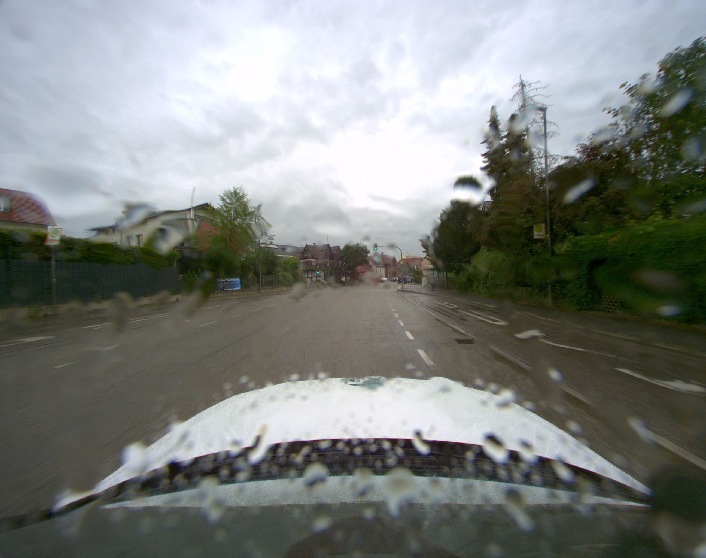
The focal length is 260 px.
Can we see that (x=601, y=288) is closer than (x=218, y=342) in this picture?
No

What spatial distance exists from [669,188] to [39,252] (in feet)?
73.0

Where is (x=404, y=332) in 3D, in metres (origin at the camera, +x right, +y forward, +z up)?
(1.33, 7.52, -1.56)

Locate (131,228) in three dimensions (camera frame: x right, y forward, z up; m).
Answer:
(-25.62, 29.94, 5.47)

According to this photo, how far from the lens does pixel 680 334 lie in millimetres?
5678

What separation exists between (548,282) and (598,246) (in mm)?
2941

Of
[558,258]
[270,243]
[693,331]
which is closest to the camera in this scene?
[693,331]

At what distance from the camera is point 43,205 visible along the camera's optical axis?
29.6 m

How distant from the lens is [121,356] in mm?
5263

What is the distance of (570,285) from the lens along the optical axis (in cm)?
992

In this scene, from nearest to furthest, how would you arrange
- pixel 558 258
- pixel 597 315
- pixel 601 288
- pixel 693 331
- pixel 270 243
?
1. pixel 693 331
2. pixel 597 315
3. pixel 601 288
4. pixel 558 258
5. pixel 270 243

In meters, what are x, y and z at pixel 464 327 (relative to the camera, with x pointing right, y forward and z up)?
(3.23, 8.02, -1.50)

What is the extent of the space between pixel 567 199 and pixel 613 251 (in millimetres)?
3050

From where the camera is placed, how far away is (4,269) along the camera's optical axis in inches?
343

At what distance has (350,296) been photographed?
23304 millimetres

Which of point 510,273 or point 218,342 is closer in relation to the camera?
point 218,342

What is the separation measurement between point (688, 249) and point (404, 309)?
9.33 m

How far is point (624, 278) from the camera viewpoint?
768 cm

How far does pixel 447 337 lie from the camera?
6832 millimetres

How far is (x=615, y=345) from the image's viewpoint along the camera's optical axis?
5.56 meters

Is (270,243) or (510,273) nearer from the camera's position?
(510,273)

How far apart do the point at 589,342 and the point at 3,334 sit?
14.6 metres

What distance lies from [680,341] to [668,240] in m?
2.77
